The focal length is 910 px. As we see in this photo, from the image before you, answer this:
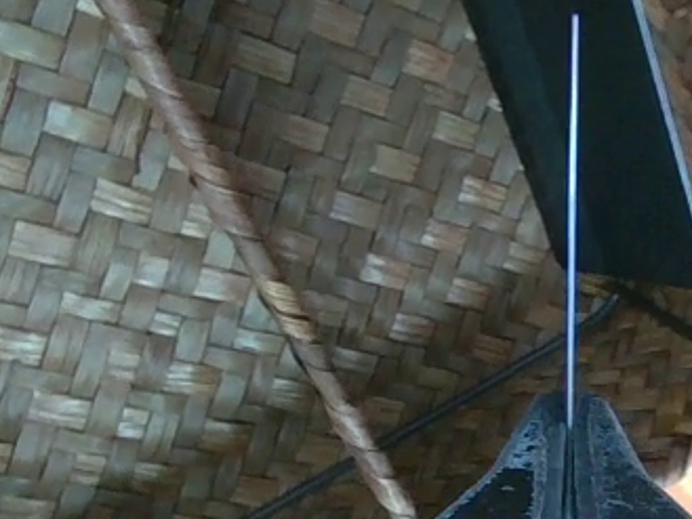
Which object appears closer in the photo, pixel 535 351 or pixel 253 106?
pixel 253 106

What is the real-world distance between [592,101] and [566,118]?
1.4 centimetres

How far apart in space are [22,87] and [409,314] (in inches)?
4.02

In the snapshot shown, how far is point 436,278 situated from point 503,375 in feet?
0.12

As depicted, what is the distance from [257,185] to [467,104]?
5.6 cm

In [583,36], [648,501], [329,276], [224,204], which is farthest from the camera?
[329,276]

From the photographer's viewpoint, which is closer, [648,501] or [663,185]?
[648,501]

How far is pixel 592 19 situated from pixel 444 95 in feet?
0.17

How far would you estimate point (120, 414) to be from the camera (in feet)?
0.78

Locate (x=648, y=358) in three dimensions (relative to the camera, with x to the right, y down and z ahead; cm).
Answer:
(7.9, 2.6, 22.9)

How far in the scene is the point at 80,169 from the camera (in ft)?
0.72

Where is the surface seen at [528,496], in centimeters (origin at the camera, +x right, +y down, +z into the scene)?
(2.0, 2.6, 9.8)

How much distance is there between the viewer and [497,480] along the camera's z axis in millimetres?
104

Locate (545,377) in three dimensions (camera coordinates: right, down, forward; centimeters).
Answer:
(5.6, 3.3, 25.2)

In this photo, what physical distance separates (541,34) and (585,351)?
0.09 metres

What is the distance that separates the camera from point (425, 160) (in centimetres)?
23.6

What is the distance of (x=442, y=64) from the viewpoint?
0.753ft

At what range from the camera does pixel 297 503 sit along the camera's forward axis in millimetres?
251

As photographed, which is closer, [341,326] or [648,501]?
[648,501]

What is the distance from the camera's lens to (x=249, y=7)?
0.710 ft

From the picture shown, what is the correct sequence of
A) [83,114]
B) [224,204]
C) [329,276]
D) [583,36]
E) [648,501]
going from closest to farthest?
[648,501], [224,204], [583,36], [83,114], [329,276]

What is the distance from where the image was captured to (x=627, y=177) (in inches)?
8.11

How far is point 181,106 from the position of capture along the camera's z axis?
0.14m
